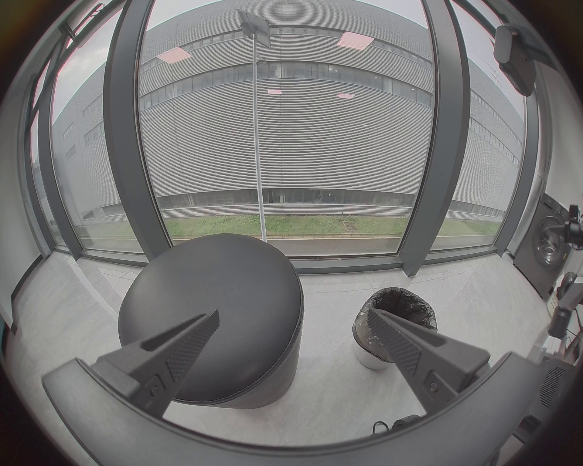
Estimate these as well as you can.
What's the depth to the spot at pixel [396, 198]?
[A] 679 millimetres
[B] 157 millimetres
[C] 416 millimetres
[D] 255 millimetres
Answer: A
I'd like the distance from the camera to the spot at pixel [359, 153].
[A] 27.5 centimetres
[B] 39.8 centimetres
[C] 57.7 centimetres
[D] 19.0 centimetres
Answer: C
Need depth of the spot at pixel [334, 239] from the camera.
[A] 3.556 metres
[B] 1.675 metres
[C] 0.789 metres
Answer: C
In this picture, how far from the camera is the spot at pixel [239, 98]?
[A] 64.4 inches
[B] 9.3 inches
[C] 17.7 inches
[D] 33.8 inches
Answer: C
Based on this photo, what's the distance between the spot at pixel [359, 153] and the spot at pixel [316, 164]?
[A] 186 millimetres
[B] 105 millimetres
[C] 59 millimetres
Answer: A
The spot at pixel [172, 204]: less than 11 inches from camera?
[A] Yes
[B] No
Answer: B
